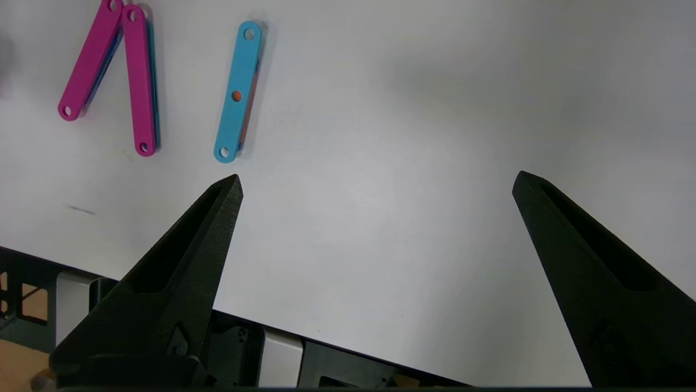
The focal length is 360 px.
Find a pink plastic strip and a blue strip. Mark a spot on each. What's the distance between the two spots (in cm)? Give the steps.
Pink plastic strip: pixel (107, 19), depth ≈ 30.5 cm
Blue strip: pixel (247, 47), depth ≈ 28.7 cm
Gap in the image plane ≈ 13.2 cm
Depth gap = 30.5 - 28.7 = 1.8 cm
Total distance = √(gap in the image plane² + depth gap²) = √(13.2² + 1.8²) = 13.3 cm
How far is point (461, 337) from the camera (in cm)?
32.9
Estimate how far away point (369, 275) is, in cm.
33.2
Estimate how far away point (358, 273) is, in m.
0.333
